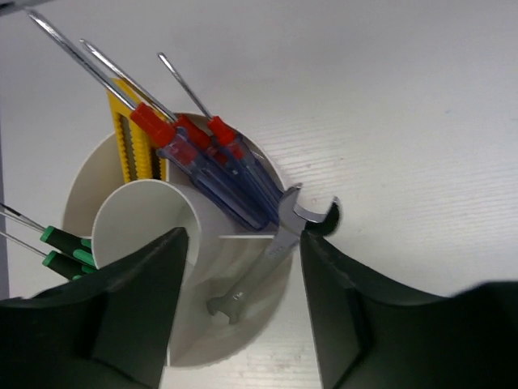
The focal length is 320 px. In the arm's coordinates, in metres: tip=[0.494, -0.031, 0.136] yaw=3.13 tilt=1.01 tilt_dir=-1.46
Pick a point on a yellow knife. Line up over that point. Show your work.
Yellow knife: pixel (129, 138)
Spot straight below the gripper: (255, 235)
Gap right in the image ≈ -0.067 m
Gap up in the image ≈ 0.053 m
Image right, in the arm's axes = (cos(yaw), sin(yaw)) = (cos(3.13), sin(3.13)) = (-1.000, 0.012)
Image up, in the arm's axes = (-sin(yaw), cos(yaw)) = (-0.012, -1.000)
Move = gap right × image right + gap up × image up = -0.067 × (-1.000, 0.012) + 0.053 × (-0.012, -1.000) = (0.066, -0.054) m
New position = tip + move = (0.494, -0.031) + (0.066, -0.054) = (0.560, -0.085) m
Length of the move = √(0.066² + (-0.054)²) = 0.085 m
Lined up before moving (within 0.02 m)? 0.085 ≥ 0.02, so no
